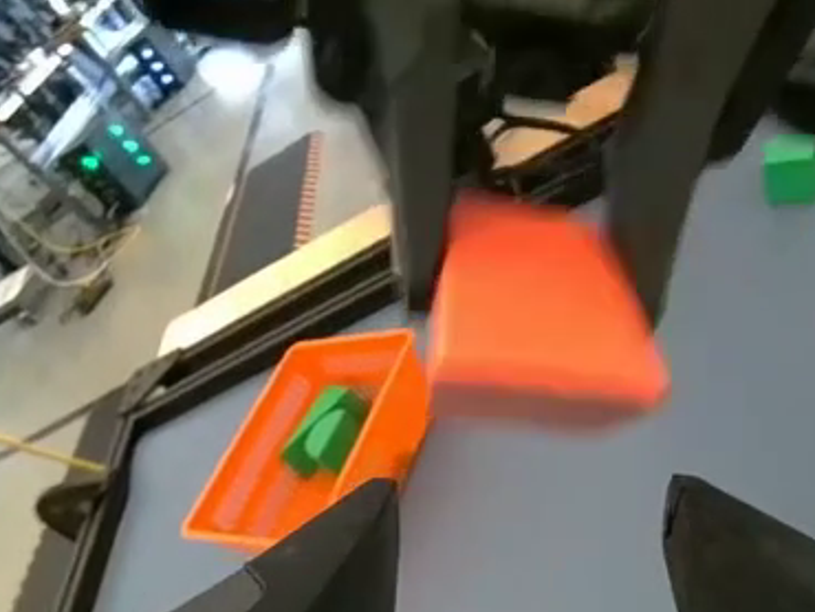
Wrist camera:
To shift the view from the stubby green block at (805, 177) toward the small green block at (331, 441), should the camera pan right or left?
Left

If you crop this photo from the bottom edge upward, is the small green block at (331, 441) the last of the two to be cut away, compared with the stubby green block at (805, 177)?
No

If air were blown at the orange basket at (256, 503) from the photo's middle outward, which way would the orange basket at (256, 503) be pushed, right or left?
Left

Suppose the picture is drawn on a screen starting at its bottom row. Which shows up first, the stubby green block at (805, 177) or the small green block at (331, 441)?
The small green block

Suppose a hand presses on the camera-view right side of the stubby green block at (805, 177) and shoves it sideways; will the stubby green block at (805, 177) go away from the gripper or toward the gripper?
Toward the gripper

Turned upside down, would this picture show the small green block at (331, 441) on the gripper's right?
Yes

